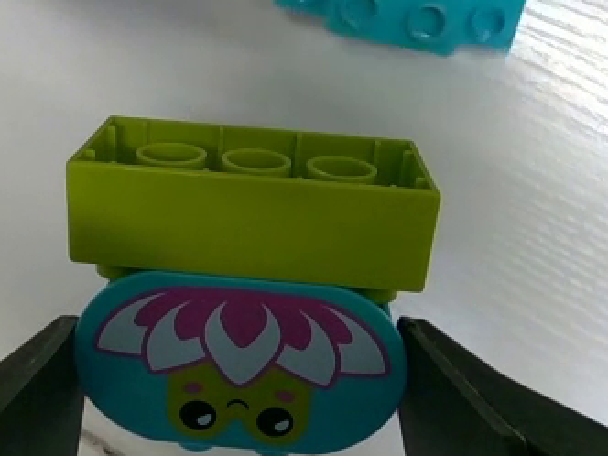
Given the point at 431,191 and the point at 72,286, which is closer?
the point at 431,191

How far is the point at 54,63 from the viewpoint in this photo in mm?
240

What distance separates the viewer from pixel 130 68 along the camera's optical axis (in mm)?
234

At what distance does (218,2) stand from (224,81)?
0.024m

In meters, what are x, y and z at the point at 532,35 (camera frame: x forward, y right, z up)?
(0.207, 0.064, 0.054)

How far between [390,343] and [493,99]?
4.29 inches

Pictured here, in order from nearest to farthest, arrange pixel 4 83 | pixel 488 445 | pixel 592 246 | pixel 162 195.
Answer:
1. pixel 488 445
2. pixel 162 195
3. pixel 592 246
4. pixel 4 83

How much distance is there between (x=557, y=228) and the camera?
21.5 cm

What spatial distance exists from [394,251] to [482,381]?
2.7cm

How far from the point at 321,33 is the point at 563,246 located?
95mm

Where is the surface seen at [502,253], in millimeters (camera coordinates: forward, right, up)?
(220, 59, -8)

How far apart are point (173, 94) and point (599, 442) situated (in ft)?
0.592

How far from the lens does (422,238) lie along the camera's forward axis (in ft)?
0.403

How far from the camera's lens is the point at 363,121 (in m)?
0.221

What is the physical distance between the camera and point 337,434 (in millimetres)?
133

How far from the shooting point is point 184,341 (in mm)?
126

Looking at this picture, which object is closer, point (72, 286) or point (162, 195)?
point (162, 195)

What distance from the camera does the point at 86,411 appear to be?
0.866 ft

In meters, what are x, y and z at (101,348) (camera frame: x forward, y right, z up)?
(0.127, -0.036, -0.022)

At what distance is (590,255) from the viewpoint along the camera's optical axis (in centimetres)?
21.5

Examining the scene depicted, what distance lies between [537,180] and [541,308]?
3.9 cm

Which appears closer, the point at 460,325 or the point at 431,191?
the point at 431,191

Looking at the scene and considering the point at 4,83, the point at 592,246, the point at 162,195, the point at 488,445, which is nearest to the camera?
the point at 488,445
